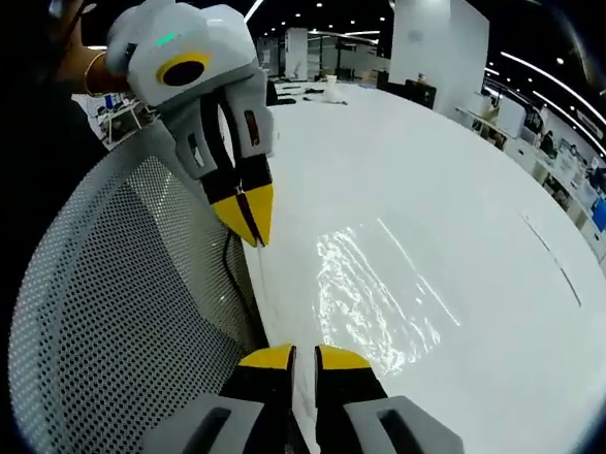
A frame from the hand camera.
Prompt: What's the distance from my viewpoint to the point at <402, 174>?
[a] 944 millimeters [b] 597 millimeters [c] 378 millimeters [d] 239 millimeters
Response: c

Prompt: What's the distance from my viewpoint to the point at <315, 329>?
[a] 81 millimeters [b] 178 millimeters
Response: b

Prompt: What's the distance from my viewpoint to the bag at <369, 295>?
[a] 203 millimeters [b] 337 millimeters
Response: a

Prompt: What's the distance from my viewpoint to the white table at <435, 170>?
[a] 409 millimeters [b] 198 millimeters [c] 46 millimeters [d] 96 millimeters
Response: a

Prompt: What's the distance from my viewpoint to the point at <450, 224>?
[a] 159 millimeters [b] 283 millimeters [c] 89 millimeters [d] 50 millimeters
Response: b

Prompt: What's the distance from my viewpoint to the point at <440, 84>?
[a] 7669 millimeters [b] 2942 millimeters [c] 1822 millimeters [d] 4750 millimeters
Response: c

